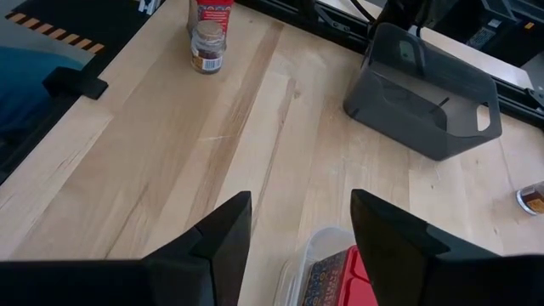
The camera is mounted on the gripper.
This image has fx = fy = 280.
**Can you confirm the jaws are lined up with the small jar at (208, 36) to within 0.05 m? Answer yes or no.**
No

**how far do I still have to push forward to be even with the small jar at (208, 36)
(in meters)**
About 0.26 m

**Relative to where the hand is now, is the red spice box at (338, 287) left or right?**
Right

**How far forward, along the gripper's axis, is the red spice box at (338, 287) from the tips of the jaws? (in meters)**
About 0.07 m

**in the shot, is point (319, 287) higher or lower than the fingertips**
Lower

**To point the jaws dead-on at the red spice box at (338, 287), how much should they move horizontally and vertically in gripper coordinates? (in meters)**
Right: 0.04 m / down: 0.11 m

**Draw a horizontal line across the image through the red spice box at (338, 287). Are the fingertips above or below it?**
Above

